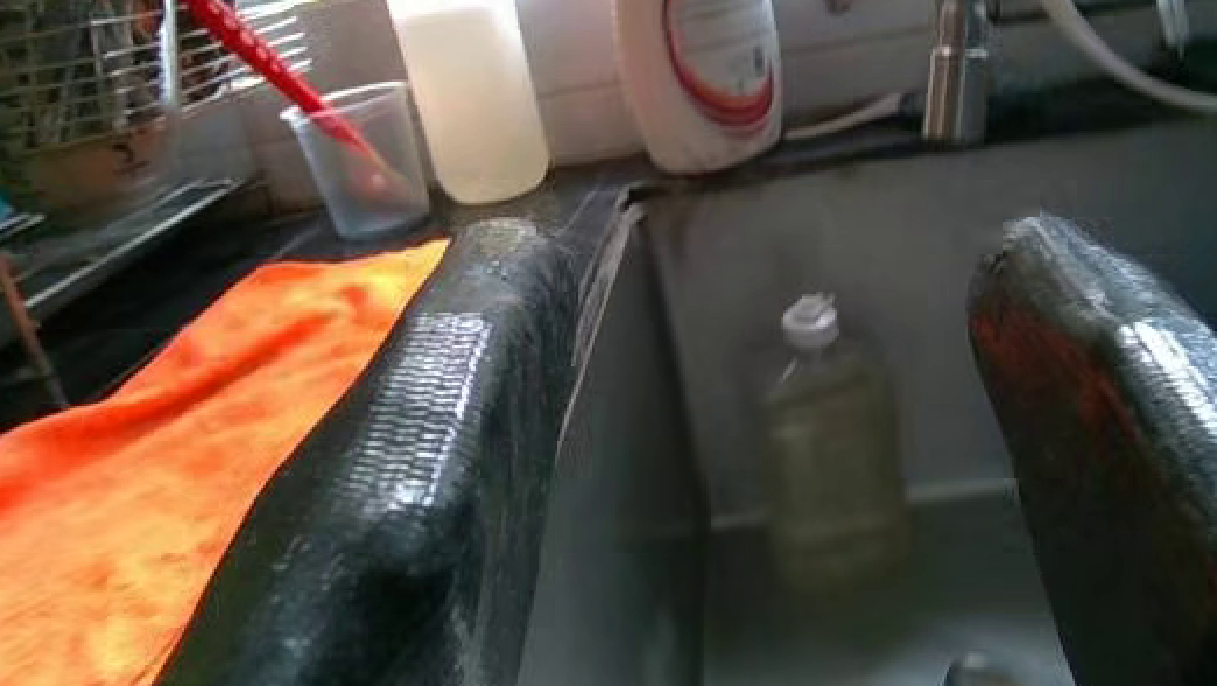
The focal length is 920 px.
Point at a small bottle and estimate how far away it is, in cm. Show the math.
Location: (840, 521)
Opposite edges: (769, 444), (895, 439)
Apparent span = sqrt((895 - 769)**2 + (444 - 439)**2) = 126 px
Physical span ~ 7.3 cm
Distance = focal length * physical span / apparent span = 920 * 7.3 / 126 = 53.3 cm
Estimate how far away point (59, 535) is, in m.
0.27
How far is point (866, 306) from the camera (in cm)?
53.2
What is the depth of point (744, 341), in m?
0.54
